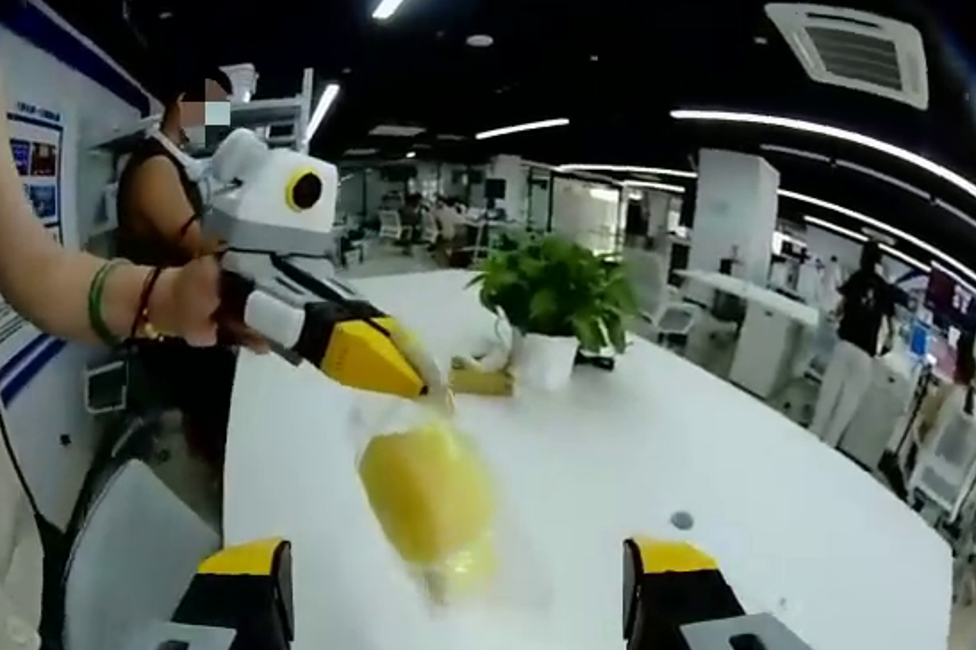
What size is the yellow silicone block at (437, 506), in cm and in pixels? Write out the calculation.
Actual size ≈ 6.3 cm
Opposite edges: (399, 432), (461, 551)
Apparent size = √((461 - 399)² + (551 - 432)²) = 134 px
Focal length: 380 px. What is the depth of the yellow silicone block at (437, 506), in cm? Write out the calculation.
Distance from the camera = focal length × actual size / apparent size = 380 × 6.3 / 134 = 17.9 cm
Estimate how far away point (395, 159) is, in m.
5.51
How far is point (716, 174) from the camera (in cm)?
379.0
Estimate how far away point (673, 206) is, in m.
4.45
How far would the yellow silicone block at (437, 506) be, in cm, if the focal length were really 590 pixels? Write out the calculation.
Distance from the camera = focal length × actual size / apparent size = 590 × 6.3 / 134 = 27.7 cm
